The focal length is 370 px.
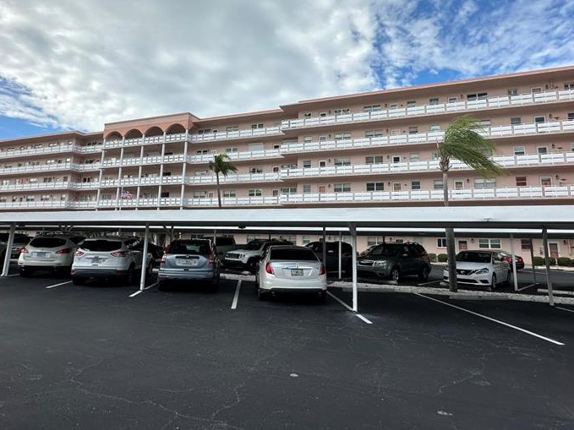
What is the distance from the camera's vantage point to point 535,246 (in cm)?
3402

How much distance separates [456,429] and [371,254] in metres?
12.3

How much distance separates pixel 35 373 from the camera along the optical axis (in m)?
4.81

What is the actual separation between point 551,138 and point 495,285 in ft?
77.3

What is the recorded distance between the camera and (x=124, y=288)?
469 inches

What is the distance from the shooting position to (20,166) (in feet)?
177

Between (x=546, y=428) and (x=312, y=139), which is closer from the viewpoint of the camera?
(x=546, y=428)

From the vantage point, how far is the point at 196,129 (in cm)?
4654

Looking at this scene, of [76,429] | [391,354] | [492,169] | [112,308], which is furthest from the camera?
[492,169]

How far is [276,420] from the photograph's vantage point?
385cm

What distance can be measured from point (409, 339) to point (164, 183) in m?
41.0

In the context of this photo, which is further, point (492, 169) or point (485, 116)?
point (485, 116)

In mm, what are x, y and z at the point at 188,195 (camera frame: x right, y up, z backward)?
(-12016, 2530, -44839)

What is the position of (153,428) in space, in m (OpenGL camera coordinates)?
(-1.24, -1.95, -3.60)

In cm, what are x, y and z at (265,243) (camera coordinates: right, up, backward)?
(-111, -133, -1853)

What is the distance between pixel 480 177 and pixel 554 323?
90.7 ft

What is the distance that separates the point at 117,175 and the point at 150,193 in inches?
254

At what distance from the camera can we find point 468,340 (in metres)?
7.13

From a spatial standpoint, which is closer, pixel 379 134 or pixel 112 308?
pixel 112 308

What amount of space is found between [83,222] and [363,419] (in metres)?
11.6

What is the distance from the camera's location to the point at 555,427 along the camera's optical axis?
3.95m

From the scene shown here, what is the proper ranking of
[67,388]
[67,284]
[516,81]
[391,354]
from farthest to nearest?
[516,81] > [67,284] > [391,354] > [67,388]

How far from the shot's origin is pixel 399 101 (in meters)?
36.9
